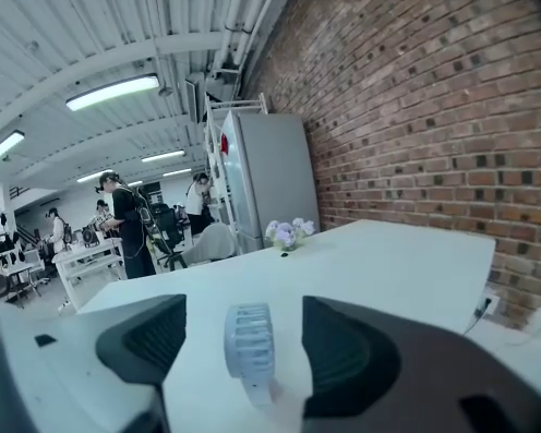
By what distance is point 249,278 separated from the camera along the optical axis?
1.549 ft

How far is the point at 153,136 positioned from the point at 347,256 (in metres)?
4.536

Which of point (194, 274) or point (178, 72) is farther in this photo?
point (178, 72)

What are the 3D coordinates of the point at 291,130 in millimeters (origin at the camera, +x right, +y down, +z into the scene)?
(170, -633, 1142)

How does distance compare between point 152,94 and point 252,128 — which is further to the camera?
point 152,94

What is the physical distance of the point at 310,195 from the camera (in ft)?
4.087

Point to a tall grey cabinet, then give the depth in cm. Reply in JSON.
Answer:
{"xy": [265, 178], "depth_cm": 108.1}

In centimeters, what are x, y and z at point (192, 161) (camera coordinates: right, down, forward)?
(-204.4, -146.5, 392.5)

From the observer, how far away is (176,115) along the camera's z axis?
274.4cm

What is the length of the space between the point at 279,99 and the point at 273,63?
0.412 m

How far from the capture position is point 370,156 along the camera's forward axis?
849 millimetres

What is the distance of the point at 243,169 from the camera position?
3.329ft

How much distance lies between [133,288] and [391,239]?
0.950 m

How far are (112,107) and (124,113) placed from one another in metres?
0.323

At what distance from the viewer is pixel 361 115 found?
80.8cm

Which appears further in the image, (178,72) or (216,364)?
(178,72)

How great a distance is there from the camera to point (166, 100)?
2.182 meters

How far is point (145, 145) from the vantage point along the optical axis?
3.316 m
